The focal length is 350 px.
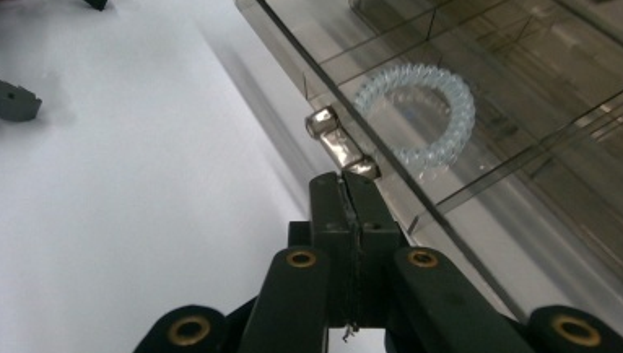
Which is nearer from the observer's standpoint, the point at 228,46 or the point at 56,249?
the point at 56,249

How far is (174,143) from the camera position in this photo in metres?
0.18

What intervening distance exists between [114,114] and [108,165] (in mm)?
33

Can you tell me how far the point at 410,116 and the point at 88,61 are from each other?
0.19 meters

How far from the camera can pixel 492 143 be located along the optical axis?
177 millimetres

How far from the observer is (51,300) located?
14.3 cm

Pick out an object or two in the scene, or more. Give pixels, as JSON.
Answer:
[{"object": "drawer handle", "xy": [339, 140]}]

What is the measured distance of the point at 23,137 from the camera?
18.3cm

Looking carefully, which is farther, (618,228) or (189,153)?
(189,153)

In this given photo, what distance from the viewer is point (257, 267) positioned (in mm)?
150

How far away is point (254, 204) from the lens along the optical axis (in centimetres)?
16.5

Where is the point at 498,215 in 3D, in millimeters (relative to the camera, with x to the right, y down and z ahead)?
(86, 18, 162)

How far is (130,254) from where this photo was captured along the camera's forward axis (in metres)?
0.15

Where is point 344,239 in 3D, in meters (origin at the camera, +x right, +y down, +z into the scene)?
(0.007, 0.014, 0.076)

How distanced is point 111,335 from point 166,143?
3.61 inches

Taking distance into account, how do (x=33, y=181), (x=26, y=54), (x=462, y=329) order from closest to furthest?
(x=462, y=329) < (x=33, y=181) < (x=26, y=54)

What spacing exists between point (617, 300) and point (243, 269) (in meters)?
0.15

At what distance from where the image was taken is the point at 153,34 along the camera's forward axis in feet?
0.73
